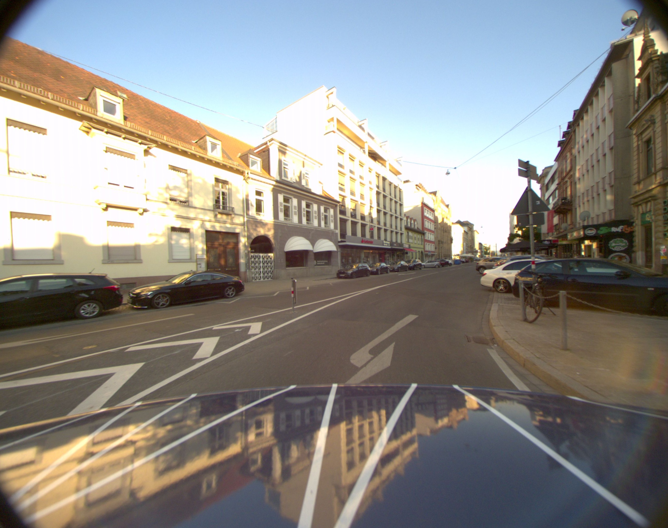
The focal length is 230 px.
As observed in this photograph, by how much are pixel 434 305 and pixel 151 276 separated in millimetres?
14248

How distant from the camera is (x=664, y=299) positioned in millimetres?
5272

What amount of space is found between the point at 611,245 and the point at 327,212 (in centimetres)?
2345

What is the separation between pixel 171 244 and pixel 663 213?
27932 millimetres

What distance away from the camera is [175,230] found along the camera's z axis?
1377cm

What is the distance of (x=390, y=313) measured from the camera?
24.6ft

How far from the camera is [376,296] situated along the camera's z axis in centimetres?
1071

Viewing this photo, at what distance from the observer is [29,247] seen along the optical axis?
9.51 metres

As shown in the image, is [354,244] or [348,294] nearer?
[348,294]

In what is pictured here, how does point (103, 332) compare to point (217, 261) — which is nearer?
point (103, 332)

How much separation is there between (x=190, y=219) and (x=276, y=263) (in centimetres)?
734

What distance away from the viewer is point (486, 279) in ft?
36.3

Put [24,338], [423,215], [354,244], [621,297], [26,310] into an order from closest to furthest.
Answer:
[621,297] < [24,338] < [26,310] < [354,244] < [423,215]

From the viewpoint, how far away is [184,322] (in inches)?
283

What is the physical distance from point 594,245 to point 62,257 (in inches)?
1571

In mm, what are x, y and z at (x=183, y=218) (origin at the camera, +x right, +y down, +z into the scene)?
(-9043, -2844, 13994)

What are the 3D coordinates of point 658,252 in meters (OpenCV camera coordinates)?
(18.74, -0.83, 13.60)

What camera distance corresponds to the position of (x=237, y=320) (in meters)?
7.20

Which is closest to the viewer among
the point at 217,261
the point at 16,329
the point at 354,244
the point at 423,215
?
the point at 16,329

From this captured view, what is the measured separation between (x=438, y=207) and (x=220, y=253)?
69.7 meters

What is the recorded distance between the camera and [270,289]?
1469 centimetres

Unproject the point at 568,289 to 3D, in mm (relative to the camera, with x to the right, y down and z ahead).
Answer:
(6295, 606, 6320)

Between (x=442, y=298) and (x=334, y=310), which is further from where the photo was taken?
(x=442, y=298)
